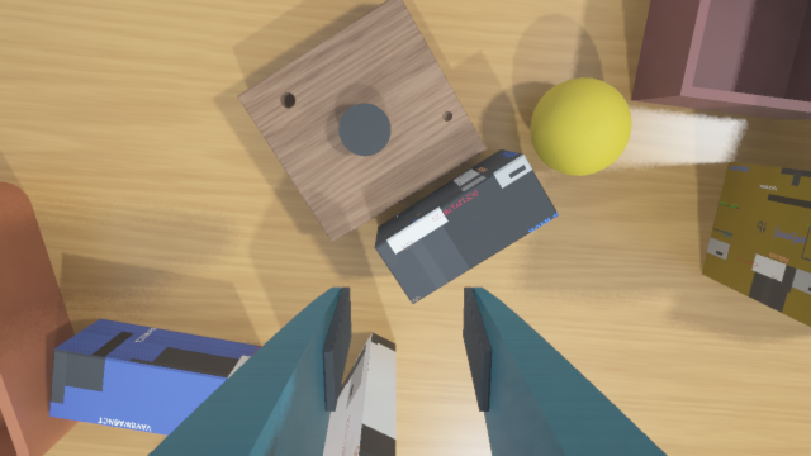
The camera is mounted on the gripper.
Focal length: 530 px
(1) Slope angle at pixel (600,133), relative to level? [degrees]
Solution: 8
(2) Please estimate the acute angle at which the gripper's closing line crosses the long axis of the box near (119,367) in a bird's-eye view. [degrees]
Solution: 11
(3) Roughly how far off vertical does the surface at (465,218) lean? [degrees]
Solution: 90
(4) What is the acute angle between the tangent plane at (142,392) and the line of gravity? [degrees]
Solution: 90
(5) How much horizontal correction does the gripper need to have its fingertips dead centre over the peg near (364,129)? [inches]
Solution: 2
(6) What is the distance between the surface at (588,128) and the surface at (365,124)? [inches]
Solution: 4
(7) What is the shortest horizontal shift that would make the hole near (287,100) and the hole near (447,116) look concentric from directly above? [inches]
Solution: 3
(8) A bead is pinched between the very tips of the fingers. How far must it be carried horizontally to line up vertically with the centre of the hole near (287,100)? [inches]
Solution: 3
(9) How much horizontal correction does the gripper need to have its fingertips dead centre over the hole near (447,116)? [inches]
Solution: 2
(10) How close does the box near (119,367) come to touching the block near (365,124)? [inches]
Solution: 3
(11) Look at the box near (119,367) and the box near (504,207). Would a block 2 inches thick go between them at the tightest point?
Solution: Yes
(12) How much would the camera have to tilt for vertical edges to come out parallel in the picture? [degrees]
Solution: 79
